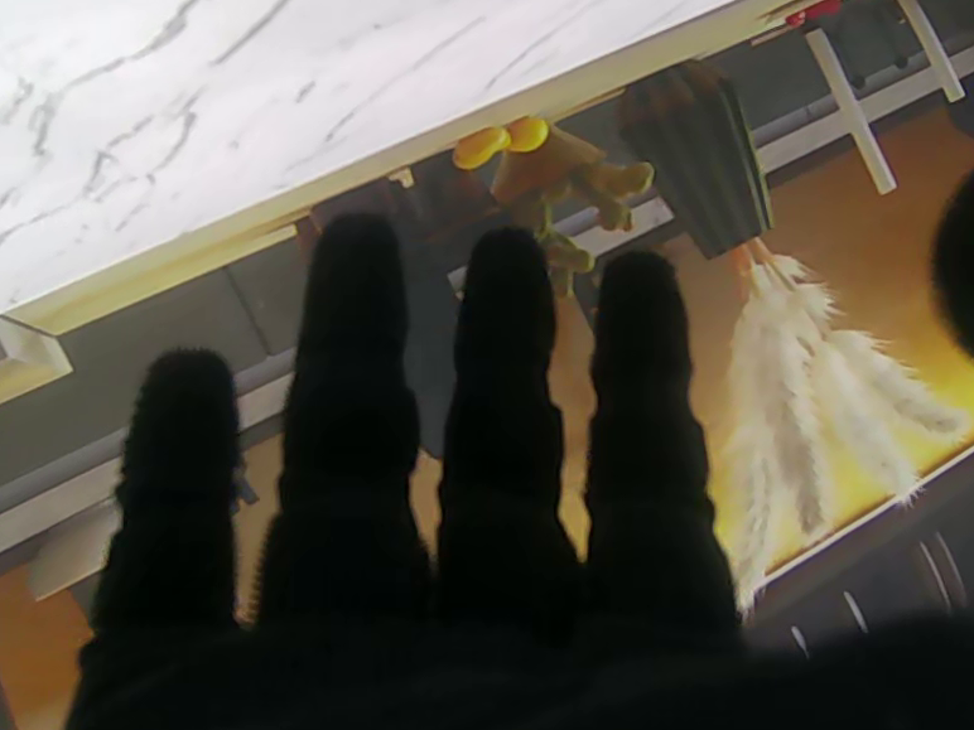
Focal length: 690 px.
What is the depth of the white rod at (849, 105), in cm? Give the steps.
Actual span: about 18.6 cm
Opposite edges: (814, 31), (889, 190)
Span in the image = sqrt((889 - 814)^2 + (190 - 31)^2) = 176 px
Distance = focal length * actual span / span in the image = 690 * 18.6 / 176 = 72.9 cm
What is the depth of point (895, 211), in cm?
71.9
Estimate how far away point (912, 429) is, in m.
0.706
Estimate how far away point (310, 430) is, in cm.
10.1
